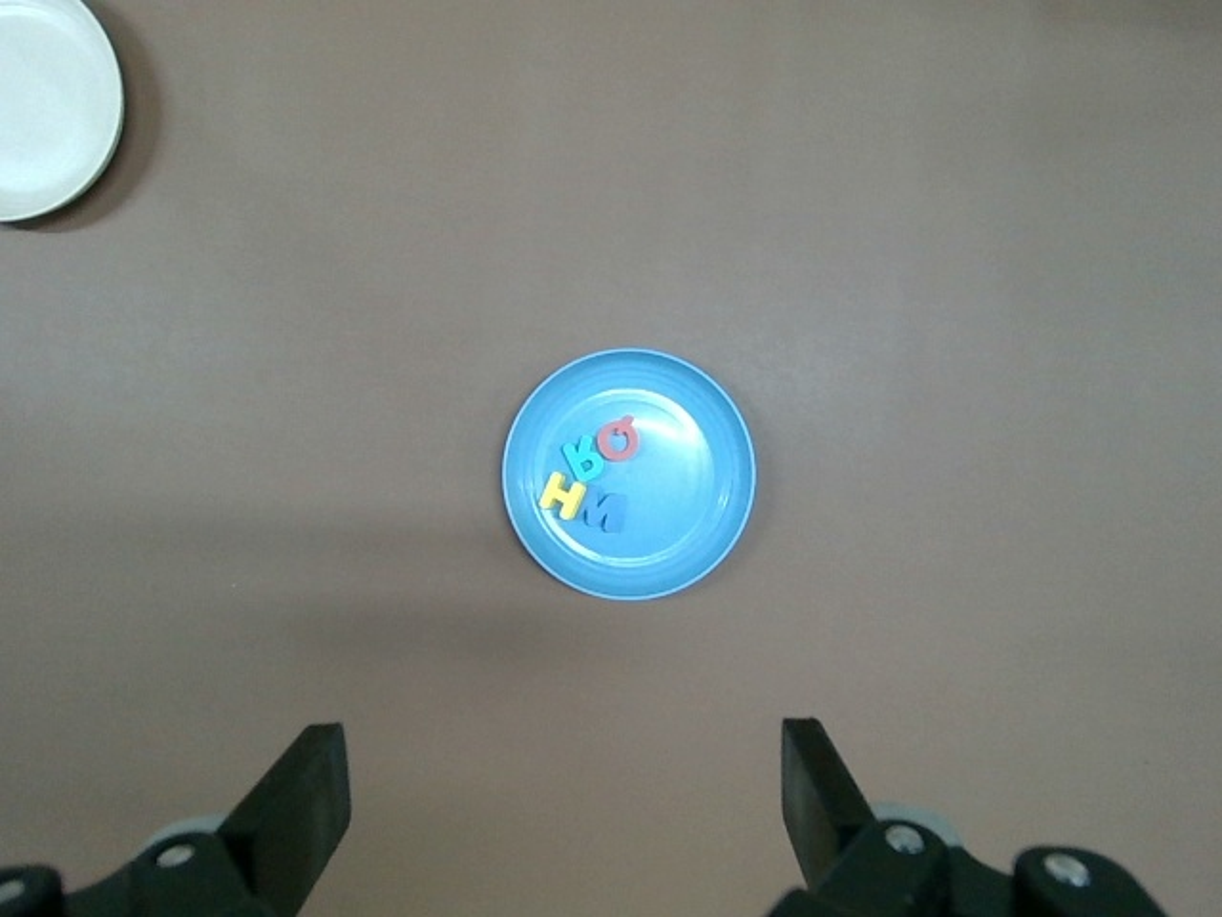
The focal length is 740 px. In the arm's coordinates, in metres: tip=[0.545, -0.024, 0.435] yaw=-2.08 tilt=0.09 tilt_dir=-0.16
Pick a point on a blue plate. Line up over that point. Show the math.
Blue plate: at (631, 459)
Going straight down, the gripper lands at: (614, 519)
Error right in the picture ≈ 0.014 m
Error up in the picture ≈ 0.048 m
Picture right, in the arm's axes = (cos(yaw), sin(yaw)) = (cos(-2.08), sin(-2.08)) = (-0.487, -0.873)
Picture up, in the arm's axes = (-sin(yaw), cos(yaw)) = (0.873, -0.487)
Move = error right * picture right + error up * picture up = 0.014 * (-0.487, -0.873) + 0.048 * (0.873, -0.487) = (0.035, -0.036) m
New position = tip + move = (0.545, -0.024) + (0.035, -0.036) = (0.580, -0.060) m
Length of the move = sqrt(0.035^2 + (-0.036)^2) = 0.050 m
Lined up already (within 0.02 m)? 0.050 >= 0.02, so no
